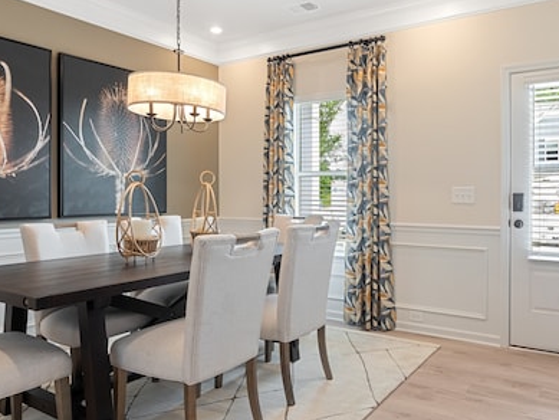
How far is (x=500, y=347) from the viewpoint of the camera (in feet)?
10.9

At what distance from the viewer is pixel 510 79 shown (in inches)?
128

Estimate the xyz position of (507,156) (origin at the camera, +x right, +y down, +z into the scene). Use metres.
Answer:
(1.76, -0.42, 3.25)

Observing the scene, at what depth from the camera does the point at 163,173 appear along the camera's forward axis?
4688 millimetres

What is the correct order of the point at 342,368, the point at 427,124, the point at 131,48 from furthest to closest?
the point at 131,48 > the point at 427,124 > the point at 342,368

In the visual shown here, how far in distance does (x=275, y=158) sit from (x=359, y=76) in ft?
3.89

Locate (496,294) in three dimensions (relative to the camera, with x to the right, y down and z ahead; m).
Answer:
(1.71, 0.66, 3.35)

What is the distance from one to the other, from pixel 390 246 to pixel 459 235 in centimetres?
62

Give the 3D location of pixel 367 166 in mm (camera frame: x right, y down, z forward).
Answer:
(779, -387, 3893)

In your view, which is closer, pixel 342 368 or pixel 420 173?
pixel 342 368

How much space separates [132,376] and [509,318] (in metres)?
2.66

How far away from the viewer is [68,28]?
13.1 feet

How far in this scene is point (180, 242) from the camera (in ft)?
12.3

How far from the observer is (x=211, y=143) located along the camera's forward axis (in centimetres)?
515

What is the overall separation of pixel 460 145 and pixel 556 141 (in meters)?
0.72

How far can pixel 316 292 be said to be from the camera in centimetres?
271

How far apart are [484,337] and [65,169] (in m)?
3.63

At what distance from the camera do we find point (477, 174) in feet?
11.2

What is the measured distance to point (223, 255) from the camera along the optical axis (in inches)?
79.9

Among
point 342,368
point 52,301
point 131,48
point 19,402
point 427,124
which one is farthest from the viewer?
point 131,48

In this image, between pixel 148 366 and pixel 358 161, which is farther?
pixel 358 161

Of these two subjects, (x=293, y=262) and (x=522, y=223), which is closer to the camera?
(x=293, y=262)

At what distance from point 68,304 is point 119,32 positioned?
3.12 meters
